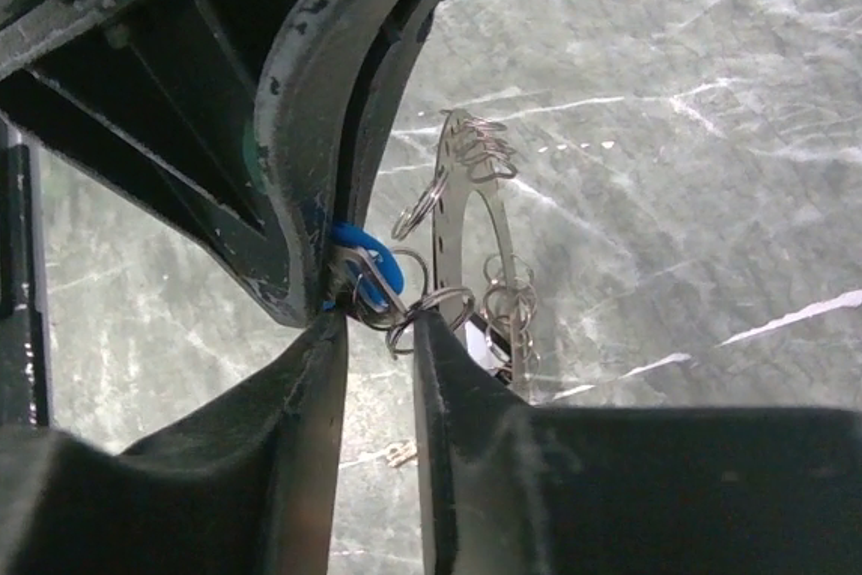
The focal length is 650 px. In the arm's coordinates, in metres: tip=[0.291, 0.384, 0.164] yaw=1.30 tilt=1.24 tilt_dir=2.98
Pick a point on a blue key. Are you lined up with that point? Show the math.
Blue key: pixel (367, 258)
Going straight down, the gripper lands at: (382, 324)
Error right in the image ≈ 0.005 m, after correcting for the viewing angle (in raw pixels, the point is left of the landing spot)
Error up in the image ≈ 0.008 m
Image right, in the arm's axes = (cos(yaw), sin(yaw)) = (cos(1.30), sin(1.30)) = (0.267, 0.964)
Image up, in the arm's axes = (-sin(yaw), cos(yaw)) = (-0.964, 0.267)
Move = error right · image right + error up · image up = 0.005 · (0.267, 0.964) + 0.008 · (-0.964, 0.267) = (-0.006, 0.007) m
New position = tip + move = (0.291, 0.384) + (-0.006, 0.007) = (0.285, 0.391) m
Distance to move = √((-0.006)² + 0.007²) = 0.009 m
Lined up (within 0.02 m)? 0.009 < 0.02, so yes
